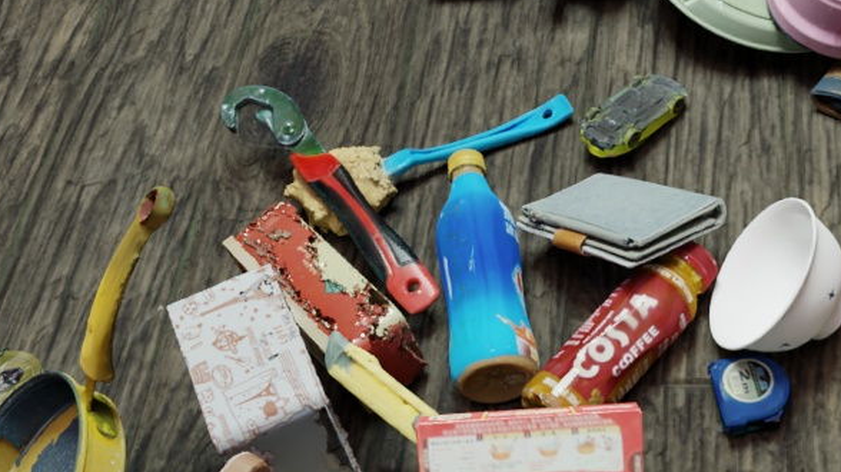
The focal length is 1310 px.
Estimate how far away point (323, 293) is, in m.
0.965
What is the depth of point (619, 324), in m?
0.925
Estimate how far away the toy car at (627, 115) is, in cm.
109.4
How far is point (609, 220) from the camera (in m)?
0.976
